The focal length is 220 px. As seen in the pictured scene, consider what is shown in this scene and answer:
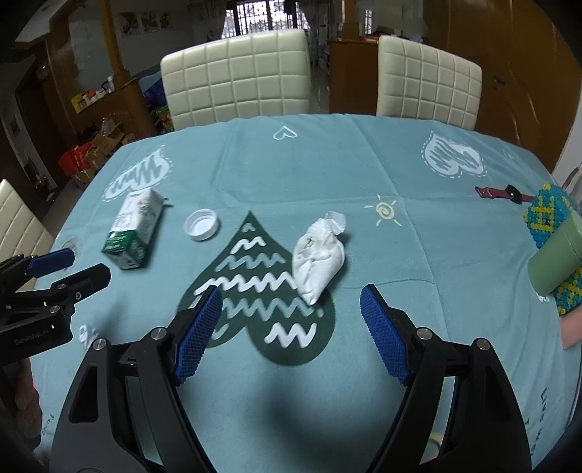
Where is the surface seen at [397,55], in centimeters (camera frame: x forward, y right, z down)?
(39.7, 28.1, -46.7)

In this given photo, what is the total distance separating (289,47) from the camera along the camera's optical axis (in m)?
0.391

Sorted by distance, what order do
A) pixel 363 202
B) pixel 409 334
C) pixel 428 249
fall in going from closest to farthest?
pixel 409 334, pixel 428 249, pixel 363 202

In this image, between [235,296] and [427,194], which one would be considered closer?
[235,296]

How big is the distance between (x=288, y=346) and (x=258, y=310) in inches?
1.66

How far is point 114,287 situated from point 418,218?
376 millimetres

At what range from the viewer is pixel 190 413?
128 millimetres

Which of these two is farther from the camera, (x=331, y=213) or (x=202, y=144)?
(x=202, y=144)

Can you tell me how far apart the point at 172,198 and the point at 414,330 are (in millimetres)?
320

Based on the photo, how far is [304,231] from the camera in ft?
0.775

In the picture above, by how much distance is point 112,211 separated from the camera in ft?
0.949

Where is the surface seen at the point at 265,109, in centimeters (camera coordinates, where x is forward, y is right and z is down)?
(51.2, -6.3, -31.8)

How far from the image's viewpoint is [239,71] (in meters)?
0.437

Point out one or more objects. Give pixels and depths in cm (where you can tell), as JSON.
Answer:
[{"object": "tissue", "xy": [320, 257], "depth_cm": 18.8}, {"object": "beaded coaster", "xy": [547, 209]}, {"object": "red-black strap", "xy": [502, 192]}, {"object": "lid", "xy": [201, 225], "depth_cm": 24.5}]

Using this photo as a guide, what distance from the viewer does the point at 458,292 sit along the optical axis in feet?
0.578

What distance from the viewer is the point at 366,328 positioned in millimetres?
170

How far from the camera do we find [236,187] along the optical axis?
29.0 centimetres

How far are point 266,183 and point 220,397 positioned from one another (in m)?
0.250
